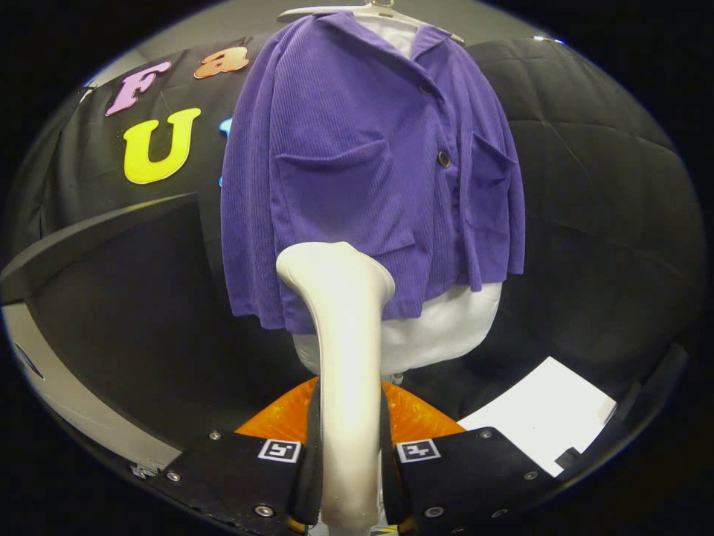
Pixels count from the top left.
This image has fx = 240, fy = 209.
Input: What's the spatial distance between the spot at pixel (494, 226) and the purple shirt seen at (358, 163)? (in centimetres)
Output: 21.5
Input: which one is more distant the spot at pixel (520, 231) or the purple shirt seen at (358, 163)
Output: spot at pixel (520, 231)
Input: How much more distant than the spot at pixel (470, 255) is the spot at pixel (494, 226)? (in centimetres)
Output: 4.1
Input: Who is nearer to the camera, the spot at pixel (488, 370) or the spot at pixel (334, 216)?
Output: spot at pixel (334, 216)
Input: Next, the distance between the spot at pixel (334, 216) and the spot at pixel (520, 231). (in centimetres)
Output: 31.8
